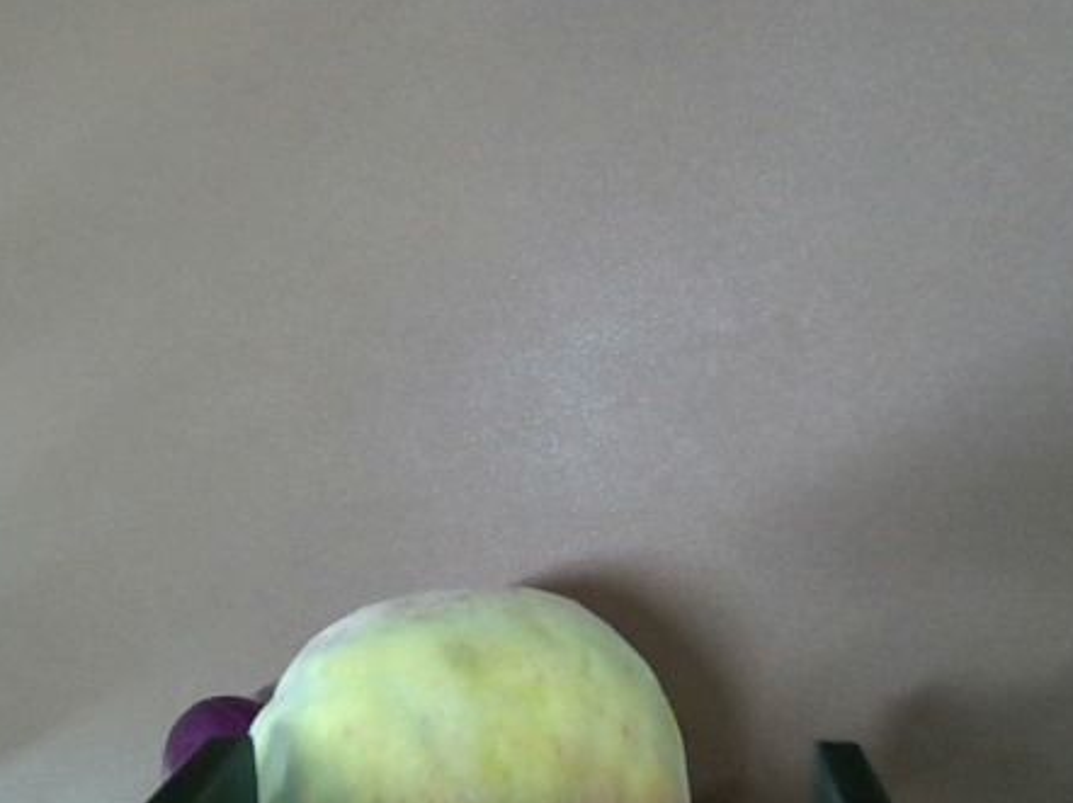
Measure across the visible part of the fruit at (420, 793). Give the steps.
Actual size ≈ 7.2 cm
Edges: (260, 793), (685, 793)
Size in the image = 685 − 260 = 425 px
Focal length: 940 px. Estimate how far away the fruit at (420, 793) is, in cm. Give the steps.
Distance = focal length × actual size ÷ size in the image = 940 × 7.2 ÷ 425 = 15.9 cm
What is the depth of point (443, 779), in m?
0.146
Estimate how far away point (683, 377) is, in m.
0.201
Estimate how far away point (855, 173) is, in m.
0.190
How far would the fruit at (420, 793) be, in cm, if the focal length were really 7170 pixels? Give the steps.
Distance = focal length × actual size ÷ size in the image = 7170 × 7.2 ÷ 425 = 121.5 cm
